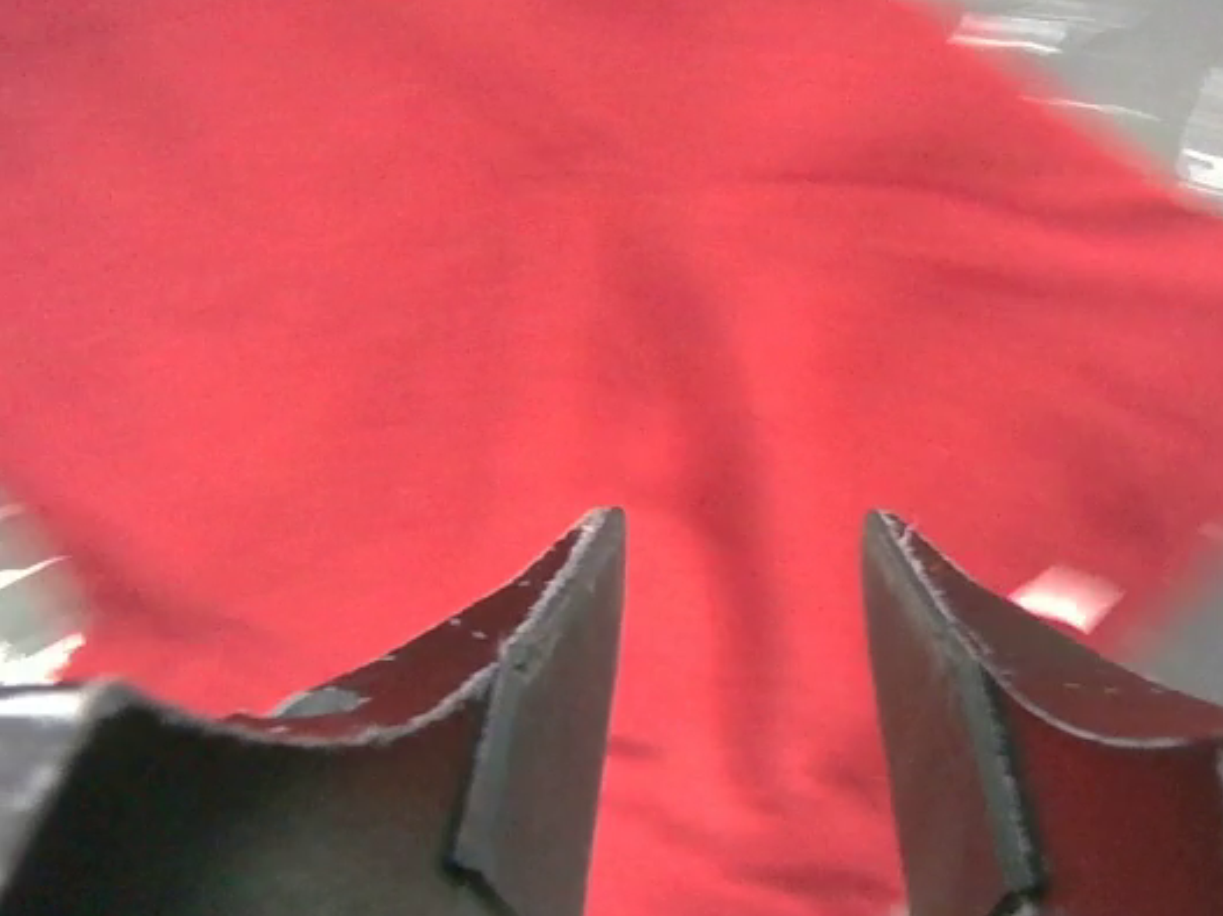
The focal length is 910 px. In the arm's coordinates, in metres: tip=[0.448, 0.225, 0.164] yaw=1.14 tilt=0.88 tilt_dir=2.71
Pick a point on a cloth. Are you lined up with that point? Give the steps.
Cloth: pixel (466, 194)
Spot straight below the gripper: (750, 474)
Gap right in the image ~ -0.092 m
Gap up in the image ~ 0.093 m
Image right, in the arm's axes = (cos(yaw), sin(yaw)) = (cos(1.14), sin(1.14)) = (0.418, 0.909)
Image up, in the arm's axes = (-sin(yaw), cos(yaw)) = (-0.909, 0.418)
Move = gap right * image right + gap up * image up = -0.092 * (0.418, 0.909) + 0.093 * (-0.909, 0.418) = (-0.123, -0.045) m
Target = tip + move = (0.448, 0.225) + (-0.123, -0.045) = (0.325, 0.180) m
Length of the move = sqrt((-0.123)**2 + (-0.045)**2) = 0.131 m
Lined up (within 0.02 m)? 0.131 >= 0.02, so no
